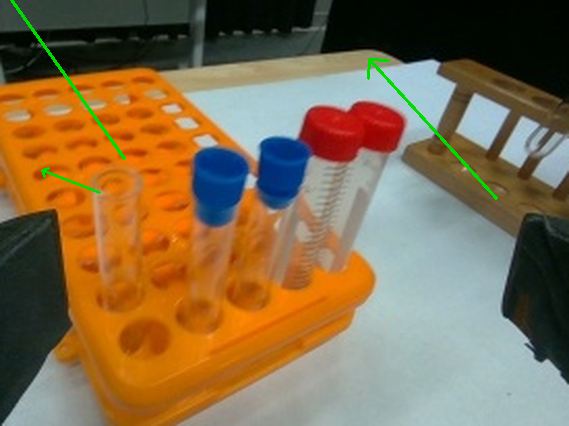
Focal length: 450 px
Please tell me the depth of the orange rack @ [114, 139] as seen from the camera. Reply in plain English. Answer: The orange rack @ [114, 139] has a depth from the camera of 26.1 cm.
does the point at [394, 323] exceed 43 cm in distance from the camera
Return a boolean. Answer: false
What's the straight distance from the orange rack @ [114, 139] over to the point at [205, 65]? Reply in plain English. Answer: The real-world distance between the orange rack @ [114, 139] and the point at [205, 65] is approximately 190.1 cm.
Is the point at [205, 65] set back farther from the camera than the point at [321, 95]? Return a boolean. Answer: true
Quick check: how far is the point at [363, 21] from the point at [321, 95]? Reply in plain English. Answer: The actual distance between the point at [363, 21] and the point at [321, 95] is close to 109.7 cm.
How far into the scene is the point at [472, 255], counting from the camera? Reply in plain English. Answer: The point at [472, 255] has a depth from the camera of 30.9 cm.
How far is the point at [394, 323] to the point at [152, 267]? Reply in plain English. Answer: Going straight from the point at [394, 323] to the point at [152, 267] covers 13.6 cm.
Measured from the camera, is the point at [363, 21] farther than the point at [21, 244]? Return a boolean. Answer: true
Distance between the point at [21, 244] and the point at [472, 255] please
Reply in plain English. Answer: Straight-line distance, the point at [21, 244] to the point at [472, 255]: 29.2 cm.
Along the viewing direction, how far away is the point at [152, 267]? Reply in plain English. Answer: Seen from the camera, the point at [152, 267] lies at a depth of 18.3 cm.
